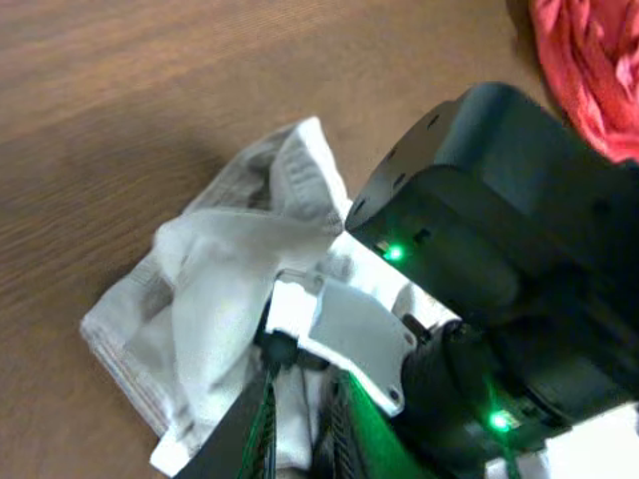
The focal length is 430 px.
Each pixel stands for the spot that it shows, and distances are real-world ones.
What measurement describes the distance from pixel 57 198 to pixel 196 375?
0.172 meters

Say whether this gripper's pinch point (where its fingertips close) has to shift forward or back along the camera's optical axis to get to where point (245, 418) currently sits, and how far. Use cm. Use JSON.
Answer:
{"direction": "back", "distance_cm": 2.2}

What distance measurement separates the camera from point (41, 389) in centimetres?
25.2

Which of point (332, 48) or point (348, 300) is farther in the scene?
point (332, 48)

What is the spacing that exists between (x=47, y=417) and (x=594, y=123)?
541mm

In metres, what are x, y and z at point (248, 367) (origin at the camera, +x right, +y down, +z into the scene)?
(-0.033, 0.059, 0.196)

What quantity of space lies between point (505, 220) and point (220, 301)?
4.86 inches

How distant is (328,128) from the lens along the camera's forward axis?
0.362m

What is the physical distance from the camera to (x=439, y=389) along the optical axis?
18.0cm

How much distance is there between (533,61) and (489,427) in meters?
0.435

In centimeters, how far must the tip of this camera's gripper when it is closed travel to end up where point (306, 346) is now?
9.7

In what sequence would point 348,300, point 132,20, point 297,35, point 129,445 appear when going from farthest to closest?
point 297,35
point 132,20
point 129,445
point 348,300

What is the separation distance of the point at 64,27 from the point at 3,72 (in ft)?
0.178

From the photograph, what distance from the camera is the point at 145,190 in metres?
0.299

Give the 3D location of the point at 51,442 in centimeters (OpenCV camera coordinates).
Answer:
(-15.8, 12.0, 24.7)

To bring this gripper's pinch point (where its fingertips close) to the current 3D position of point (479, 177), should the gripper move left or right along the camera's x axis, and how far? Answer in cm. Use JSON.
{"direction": "right", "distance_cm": 4.5}

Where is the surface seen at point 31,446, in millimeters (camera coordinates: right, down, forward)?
(-167, 120, 243)

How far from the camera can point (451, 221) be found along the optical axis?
5.10 inches

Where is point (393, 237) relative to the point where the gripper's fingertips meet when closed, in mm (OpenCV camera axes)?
(28, -35, 47)

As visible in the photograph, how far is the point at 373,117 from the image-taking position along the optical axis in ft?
1.248

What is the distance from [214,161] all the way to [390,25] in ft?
0.738

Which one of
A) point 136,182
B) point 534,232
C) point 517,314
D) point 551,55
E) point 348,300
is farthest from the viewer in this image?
point 551,55

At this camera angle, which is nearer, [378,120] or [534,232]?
[534,232]

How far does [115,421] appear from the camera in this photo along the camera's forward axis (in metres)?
0.261

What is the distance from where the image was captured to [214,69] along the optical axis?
338 millimetres

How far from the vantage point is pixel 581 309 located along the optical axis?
0.122m

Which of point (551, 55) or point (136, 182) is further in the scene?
point (551, 55)
